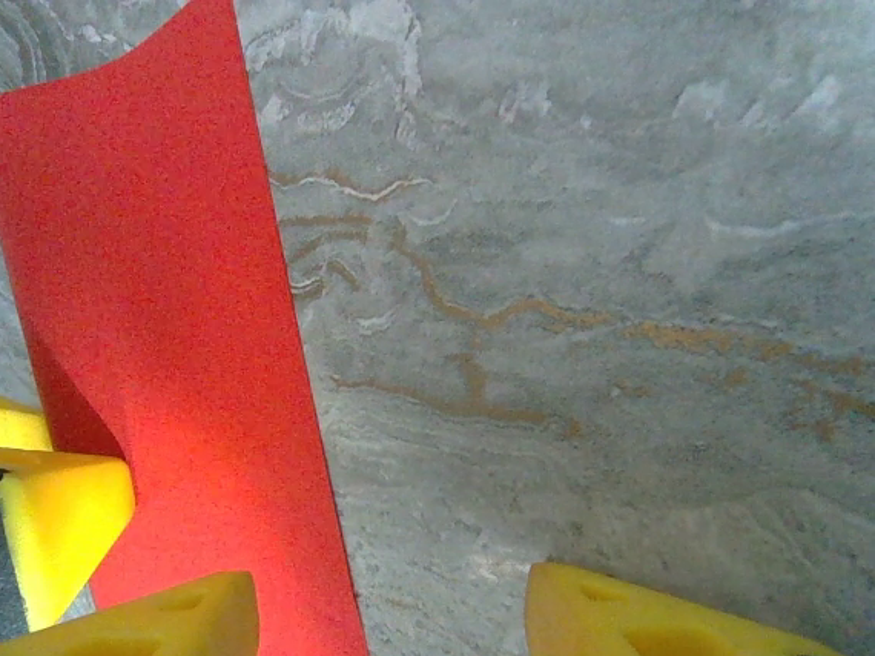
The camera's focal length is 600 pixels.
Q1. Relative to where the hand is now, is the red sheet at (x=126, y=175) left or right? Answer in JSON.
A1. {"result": "left"}

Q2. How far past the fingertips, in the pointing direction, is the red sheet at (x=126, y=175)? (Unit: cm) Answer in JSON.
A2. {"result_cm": 7.9}

